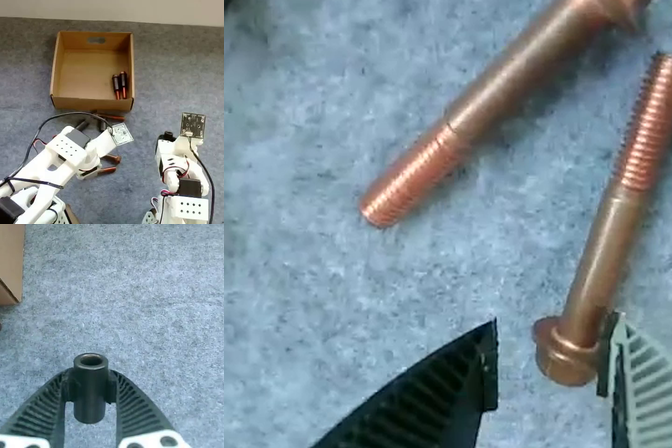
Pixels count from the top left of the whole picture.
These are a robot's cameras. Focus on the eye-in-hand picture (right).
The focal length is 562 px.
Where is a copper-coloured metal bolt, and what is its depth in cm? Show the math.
Location: (609, 241)
Opposite edges: (555, 381), (666, 53)
Size in the image = √((666 − 555)² + (381 − 53)²) = 346 px
True size ≈ 7.4 cm
Distance = focal length × true size ÷ size in the image = 562 × 7.4 ÷ 346 = 12.0 cm
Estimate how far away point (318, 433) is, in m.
0.155
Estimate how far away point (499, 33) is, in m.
0.107
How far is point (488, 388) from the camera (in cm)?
11.8
